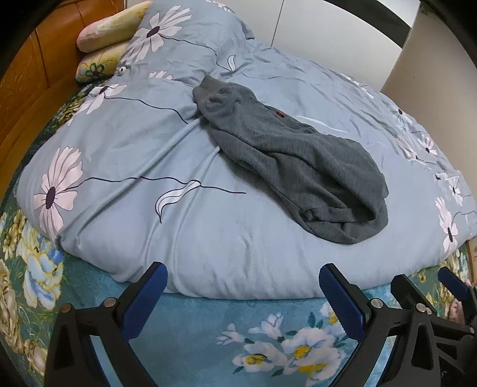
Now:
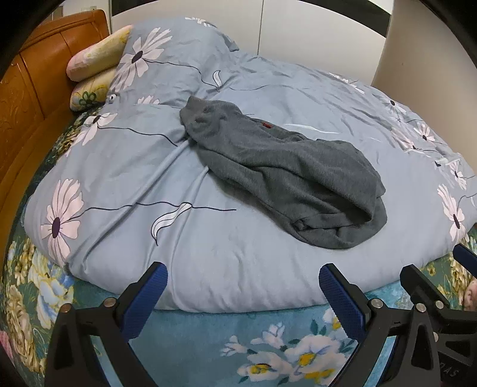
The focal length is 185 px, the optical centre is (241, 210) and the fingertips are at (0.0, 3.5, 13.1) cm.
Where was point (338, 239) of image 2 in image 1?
[343, 233]
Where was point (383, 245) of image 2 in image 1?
[382, 246]
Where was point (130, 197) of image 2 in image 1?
[134, 170]
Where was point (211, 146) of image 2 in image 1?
[224, 127]
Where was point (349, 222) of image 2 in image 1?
[354, 218]
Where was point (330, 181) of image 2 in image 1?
[342, 176]
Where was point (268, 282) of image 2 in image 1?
[273, 269]
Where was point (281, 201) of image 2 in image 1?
[293, 190]
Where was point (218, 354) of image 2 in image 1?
[215, 342]
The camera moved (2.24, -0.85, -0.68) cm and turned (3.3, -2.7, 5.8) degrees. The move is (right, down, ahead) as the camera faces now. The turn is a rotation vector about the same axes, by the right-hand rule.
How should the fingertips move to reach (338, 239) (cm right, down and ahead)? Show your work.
Same point in image 1: (343, 233)
Lens distortion: too large to triangulate
Estimated depth ~ 22.1 cm
Right of the camera ~ 12.9 cm
Down from the camera ~ 3.9 cm
Offset = (right, down, depth) - fingertips = (12.9, 3.9, 22.1) - (0.0, 3.5, 13.1) = (12.9, 0.4, 9.0) cm
Between the fingers? no
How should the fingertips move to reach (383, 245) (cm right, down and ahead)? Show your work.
Same point in image 1: (382, 246)
Lens distortion: too large to triangulate
Estimated depth ~ 22.8 cm
Right of the camera ~ 22.9 cm
Down from the camera ~ 5.7 cm
Offset = (right, down, depth) - fingertips = (22.9, 5.7, 22.8) - (0.0, 3.5, 13.1) = (22.9, 2.2, 9.7) cm
Between the fingers? no
